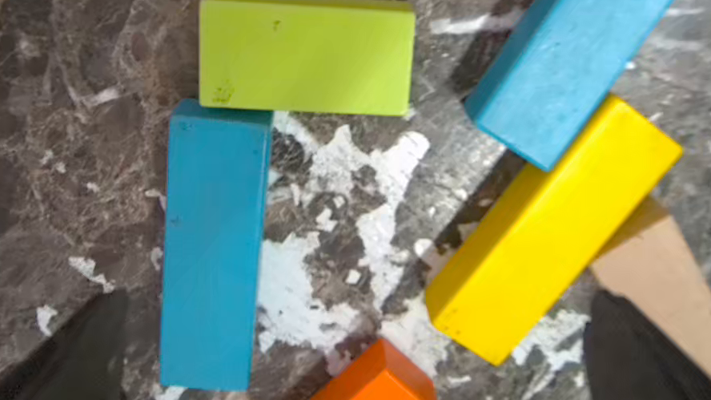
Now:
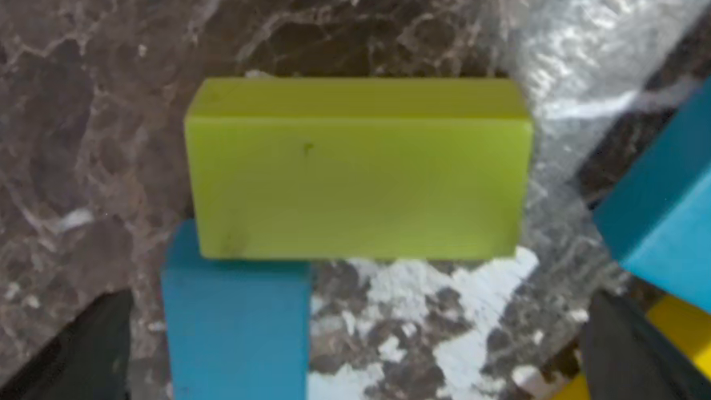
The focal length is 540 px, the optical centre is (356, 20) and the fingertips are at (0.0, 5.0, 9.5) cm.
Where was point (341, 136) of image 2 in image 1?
[298, 16]
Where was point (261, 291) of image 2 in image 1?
[238, 137]
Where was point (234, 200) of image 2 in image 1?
[226, 60]
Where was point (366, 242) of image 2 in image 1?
[311, 97]
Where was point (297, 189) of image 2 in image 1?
[268, 54]
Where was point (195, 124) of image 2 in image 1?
[205, 5]
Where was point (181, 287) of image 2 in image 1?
[184, 131]
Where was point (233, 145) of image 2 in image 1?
[228, 20]
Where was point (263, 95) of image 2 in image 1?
out of view
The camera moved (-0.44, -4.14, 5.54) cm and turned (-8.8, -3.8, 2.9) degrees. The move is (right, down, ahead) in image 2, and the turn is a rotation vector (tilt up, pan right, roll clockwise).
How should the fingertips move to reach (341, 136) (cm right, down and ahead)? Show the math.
In image 1: (298, 16)
Lens distortion: small
Without the rotation = (298, 16) rotated by (8.8, 3.8, -2.9) degrees = (331, -65)
Shift in y = -65 - 136 = -201 px
Pixels from centre = -65 - 20 = -85 px
Depth = (focal length * move down - pixels from centre * move ahead) / shift = (540 * (-4.14) - (-85) * 5.54) / (-201) = (-2235.6 - (-470.9)) / (-201) = -1764.7 / (-201) = 8.8 cm
Right of the camera = (x - centre x) * depth / focal length = (341 - 356) * 8.8 / 540 = -0.2 cm
Down from the camera = (y - centre y) * depth / focal length = (136 - 20) * 8.8 / 540 = 1.9 cm
From the fingertips = (right, down, depth) - fingertips = (-0.2, 1.9, 8.8) - (0.0, 5.0, 9.5) = (-0.2, -3.1, -0.7) cm
If I closed now, would that point be between the fingertips? no
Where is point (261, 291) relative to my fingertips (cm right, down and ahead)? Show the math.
In image 1: (238, 137)
Lens distortion: small
Without the rotation = (238, 137) rotated by (8.8, 3.8, -2.9) degrees = (281, 56)
Shift in y = 56 - 291 = -235 px
Pixels from centre = 56 - 20 = 36 px
Depth = (focal length * move down - pixels from centre * move ahead) / shift = (540 * (-4.14) - 36 * 5.54) / (-235) = (-2235.6 - 199.44) / (-235) = -2435.04 / (-235) = 10.4 cm
Right of the camera ~ -1.8 cm
Down from the camera ~ 4.9 cm
From the fingertips = (right, down, depth) - fingertips = (-1.8, 4.9, 10.4) - (0.0, 5.0, 9.5) = (-1.8, -0.1, 0.9) cm
If I closed now, would that point be between the fingertips? maybe
